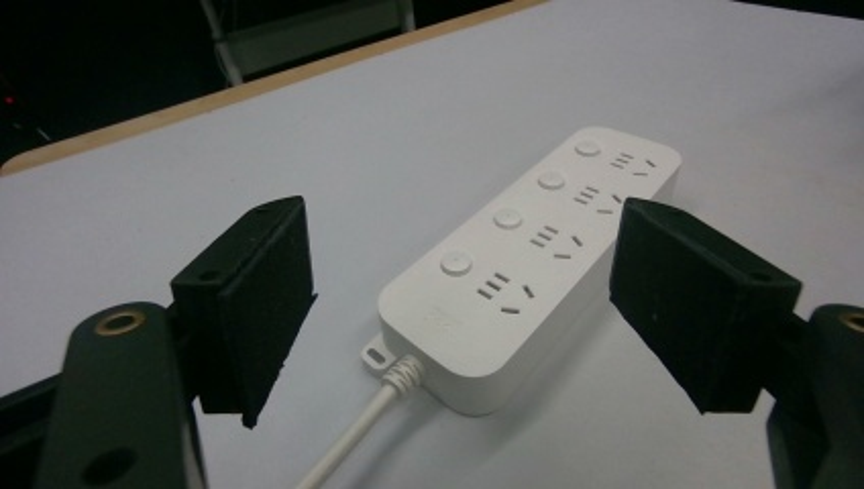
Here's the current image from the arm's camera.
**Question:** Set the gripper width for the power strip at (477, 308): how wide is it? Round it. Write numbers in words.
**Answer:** Seven centimetres.

